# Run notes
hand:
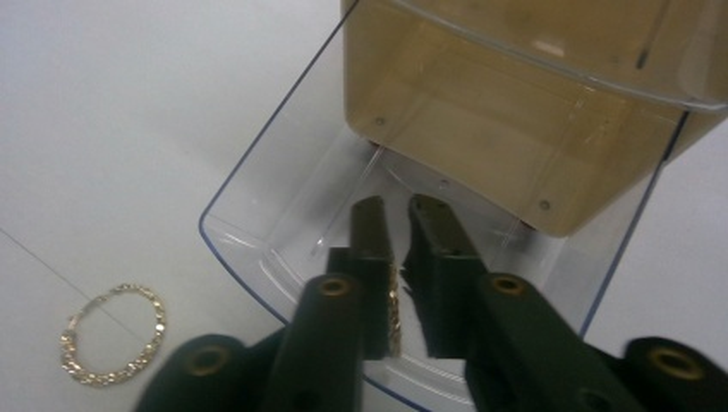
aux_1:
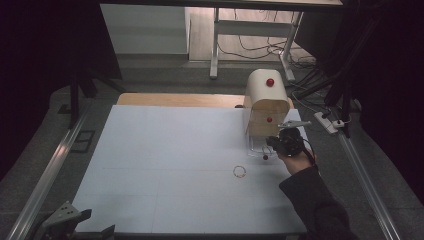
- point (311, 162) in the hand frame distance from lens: 21.5 centimeters.
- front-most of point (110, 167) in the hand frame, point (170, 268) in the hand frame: Point (170, 268) in the hand frame.
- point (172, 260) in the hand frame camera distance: 18.6 centimeters.
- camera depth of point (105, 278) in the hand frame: 18.2 centimeters.
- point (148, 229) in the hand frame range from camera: 19.4 centimeters.
